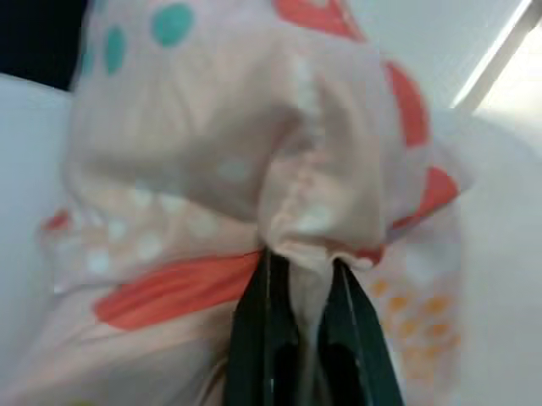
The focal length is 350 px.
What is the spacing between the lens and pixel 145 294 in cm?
9.8

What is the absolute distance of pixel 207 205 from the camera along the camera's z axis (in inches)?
4.11

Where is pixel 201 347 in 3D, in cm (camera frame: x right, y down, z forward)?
(-1.8, 3.6, 8.5)

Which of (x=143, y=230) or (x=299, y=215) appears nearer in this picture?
(x=299, y=215)

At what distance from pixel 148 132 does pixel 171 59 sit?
21mm

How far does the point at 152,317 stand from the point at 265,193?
1.83 inches

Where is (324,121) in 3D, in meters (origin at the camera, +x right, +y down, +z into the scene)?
(0.010, -0.016, 0.070)

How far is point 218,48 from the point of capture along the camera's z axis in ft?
0.273

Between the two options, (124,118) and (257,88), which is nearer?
(257,88)

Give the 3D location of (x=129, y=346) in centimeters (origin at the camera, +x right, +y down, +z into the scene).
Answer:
(-3.6, 3.6, 8.6)

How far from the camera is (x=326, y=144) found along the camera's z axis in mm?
70

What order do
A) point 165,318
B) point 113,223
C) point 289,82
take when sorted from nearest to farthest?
point 289,82
point 165,318
point 113,223

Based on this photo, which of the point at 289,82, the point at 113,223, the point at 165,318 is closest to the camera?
the point at 289,82

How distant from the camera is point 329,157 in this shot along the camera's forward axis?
71mm

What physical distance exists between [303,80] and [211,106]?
0.026m

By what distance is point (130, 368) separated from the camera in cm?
8.3

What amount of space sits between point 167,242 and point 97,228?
34 mm

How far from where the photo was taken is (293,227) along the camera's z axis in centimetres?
7.2

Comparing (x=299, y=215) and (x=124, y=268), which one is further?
(x=124, y=268)

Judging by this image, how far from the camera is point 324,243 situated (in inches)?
2.90

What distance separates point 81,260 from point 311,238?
0.090 metres

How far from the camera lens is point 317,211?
0.071m
